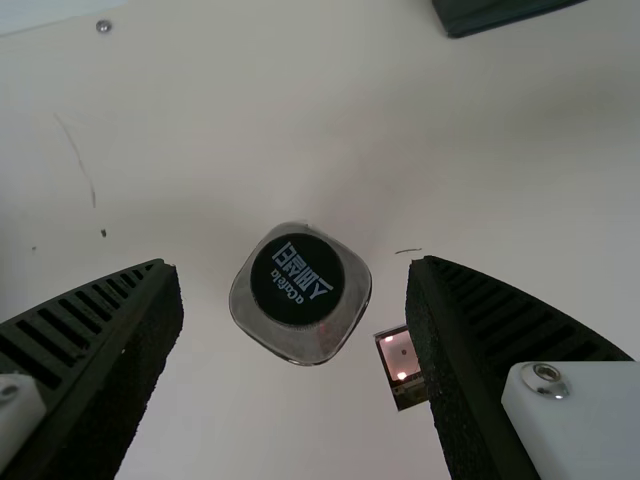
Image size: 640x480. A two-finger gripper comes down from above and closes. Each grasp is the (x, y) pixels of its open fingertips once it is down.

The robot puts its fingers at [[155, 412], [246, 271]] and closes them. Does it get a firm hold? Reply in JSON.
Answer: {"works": false, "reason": "finger_hits_object"}

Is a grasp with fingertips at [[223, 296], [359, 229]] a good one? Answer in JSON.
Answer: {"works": true}

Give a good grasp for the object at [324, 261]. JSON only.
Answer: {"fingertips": [[246, 355], [346, 236]]}

